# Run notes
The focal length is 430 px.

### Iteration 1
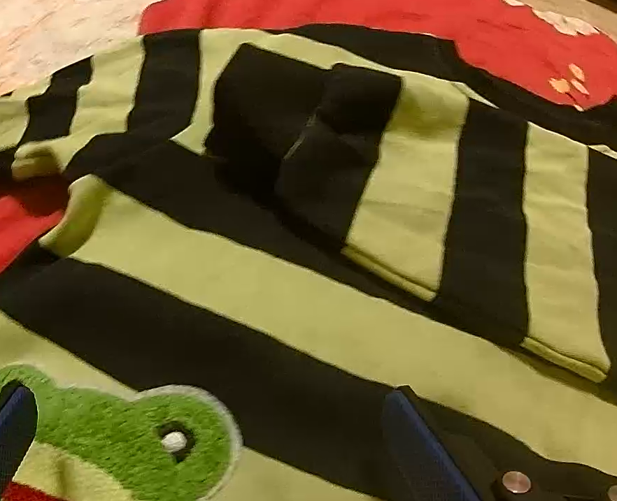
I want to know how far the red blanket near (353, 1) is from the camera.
I'd say 32.7 cm.

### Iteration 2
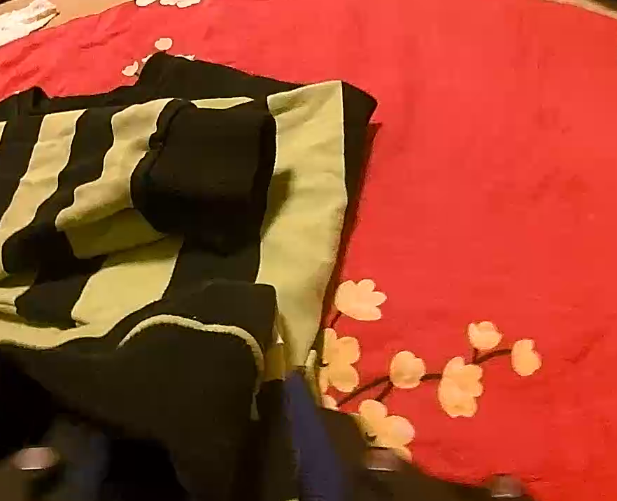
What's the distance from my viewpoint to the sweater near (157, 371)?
Maybe 9.9 cm.
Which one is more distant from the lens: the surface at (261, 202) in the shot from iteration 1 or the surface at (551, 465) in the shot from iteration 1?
The surface at (261, 202) in the shot from iteration 1 is more distant.
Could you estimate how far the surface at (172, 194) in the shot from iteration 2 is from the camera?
Roughly 18.2 cm from the viewpoint.
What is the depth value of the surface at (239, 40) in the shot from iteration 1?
I'd say 26.6 cm.
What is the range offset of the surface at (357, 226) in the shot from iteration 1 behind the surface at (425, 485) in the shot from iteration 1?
Around 10.2 cm deeper.
